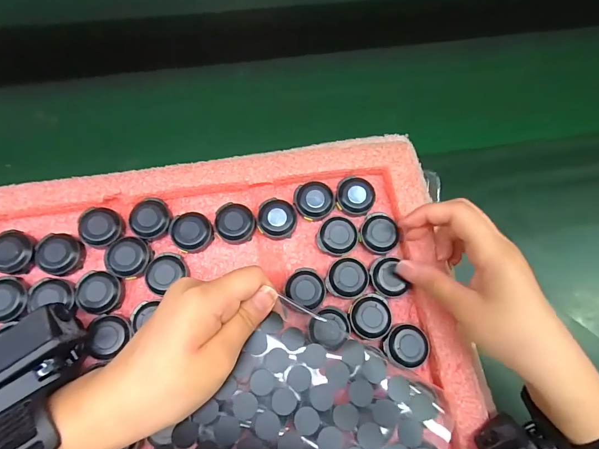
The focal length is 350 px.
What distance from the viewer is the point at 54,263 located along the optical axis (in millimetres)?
242

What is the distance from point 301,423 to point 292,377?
0.02 meters

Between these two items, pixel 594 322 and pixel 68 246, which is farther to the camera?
pixel 594 322

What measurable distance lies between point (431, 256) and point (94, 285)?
9.26 inches

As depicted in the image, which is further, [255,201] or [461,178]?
[461,178]

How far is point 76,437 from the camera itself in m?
0.17

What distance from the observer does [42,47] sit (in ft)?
1.34

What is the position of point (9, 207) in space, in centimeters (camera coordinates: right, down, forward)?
(-20.7, -1.2, 25.2)

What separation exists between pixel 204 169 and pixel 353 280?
0.14m

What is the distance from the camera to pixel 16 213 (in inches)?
10.03

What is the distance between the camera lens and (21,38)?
40.0 cm

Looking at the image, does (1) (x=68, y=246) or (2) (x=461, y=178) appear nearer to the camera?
(1) (x=68, y=246)

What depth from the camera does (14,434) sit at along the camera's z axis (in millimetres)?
161

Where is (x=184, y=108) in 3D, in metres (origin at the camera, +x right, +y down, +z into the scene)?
(-0.139, -0.140, 0.428)

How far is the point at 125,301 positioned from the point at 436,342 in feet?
0.71

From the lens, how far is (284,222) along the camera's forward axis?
26.2 centimetres

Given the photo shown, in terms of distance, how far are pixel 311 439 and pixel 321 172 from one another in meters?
0.18

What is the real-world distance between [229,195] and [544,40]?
43.5cm

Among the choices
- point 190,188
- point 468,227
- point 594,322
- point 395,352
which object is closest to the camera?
point 468,227

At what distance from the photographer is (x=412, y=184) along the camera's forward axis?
0.27 meters

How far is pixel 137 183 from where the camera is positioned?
0.26m

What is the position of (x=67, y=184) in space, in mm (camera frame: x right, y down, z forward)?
(-170, -29, 258)

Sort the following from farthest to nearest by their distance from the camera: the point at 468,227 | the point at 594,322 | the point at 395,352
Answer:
1. the point at 594,322
2. the point at 395,352
3. the point at 468,227
